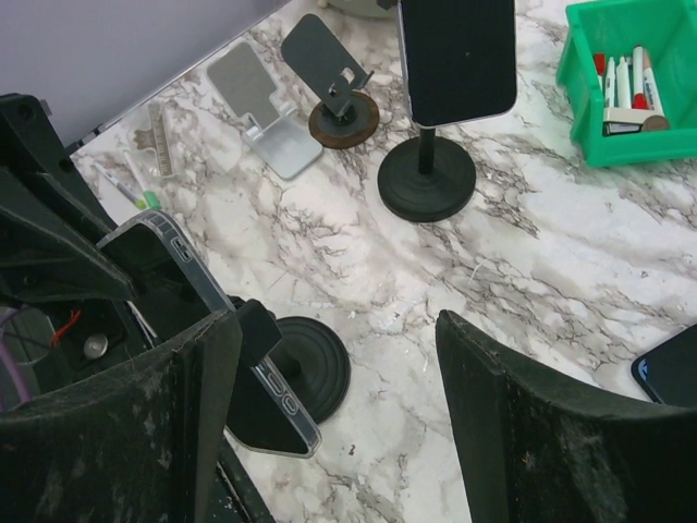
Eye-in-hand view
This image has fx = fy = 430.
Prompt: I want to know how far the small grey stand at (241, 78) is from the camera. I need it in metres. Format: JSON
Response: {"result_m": 0.49}

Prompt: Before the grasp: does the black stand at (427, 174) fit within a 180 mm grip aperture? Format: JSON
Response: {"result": true}

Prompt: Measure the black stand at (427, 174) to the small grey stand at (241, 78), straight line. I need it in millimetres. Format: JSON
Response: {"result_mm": 240}

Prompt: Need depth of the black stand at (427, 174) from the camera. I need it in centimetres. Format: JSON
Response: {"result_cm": 48}

